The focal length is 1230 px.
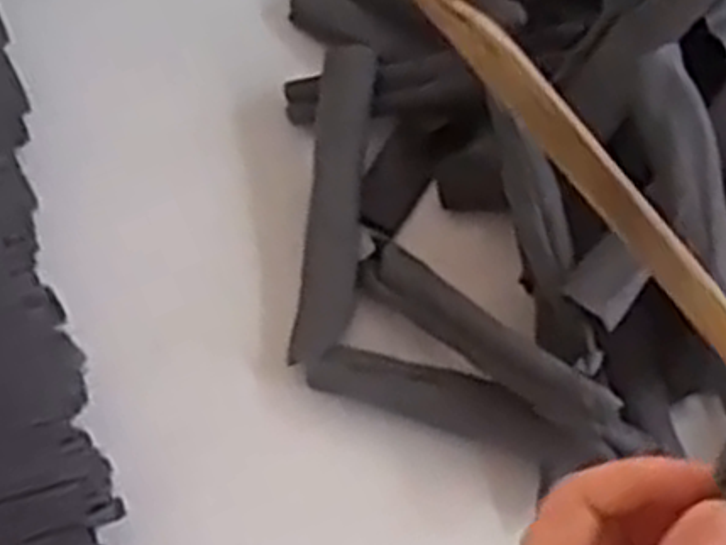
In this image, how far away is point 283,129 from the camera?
75.8 centimetres

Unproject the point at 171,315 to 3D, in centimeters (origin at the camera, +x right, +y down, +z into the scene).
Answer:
(-10.6, 2.3, 71.9)

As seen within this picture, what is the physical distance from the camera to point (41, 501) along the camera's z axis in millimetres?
639

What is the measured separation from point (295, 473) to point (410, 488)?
0.205ft

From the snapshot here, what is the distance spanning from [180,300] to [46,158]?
124 millimetres

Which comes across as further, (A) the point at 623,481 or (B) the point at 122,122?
(B) the point at 122,122

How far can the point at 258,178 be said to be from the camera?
74.8cm

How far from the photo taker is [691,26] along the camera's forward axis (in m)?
0.63

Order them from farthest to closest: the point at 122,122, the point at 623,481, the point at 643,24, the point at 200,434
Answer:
1. the point at 122,122
2. the point at 200,434
3. the point at 643,24
4. the point at 623,481

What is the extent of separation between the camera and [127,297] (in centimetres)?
72.4

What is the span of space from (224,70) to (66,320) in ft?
0.60

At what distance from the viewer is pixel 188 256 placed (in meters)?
0.73

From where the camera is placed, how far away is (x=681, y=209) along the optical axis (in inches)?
24.32

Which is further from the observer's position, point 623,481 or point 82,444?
point 82,444

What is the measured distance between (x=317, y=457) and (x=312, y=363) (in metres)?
0.05

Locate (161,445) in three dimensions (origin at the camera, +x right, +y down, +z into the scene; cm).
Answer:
(-10.6, 9.1, 69.2)

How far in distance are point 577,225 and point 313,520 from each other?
8.28 inches

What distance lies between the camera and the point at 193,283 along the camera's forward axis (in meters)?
0.73

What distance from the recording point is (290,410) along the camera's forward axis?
699mm

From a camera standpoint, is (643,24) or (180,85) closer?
(643,24)

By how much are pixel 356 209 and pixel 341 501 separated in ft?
0.53

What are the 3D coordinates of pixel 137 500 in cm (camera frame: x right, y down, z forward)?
(-11.6, 11.8, 68.3)

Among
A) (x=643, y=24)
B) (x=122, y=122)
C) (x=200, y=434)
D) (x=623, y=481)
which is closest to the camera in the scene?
(x=623, y=481)
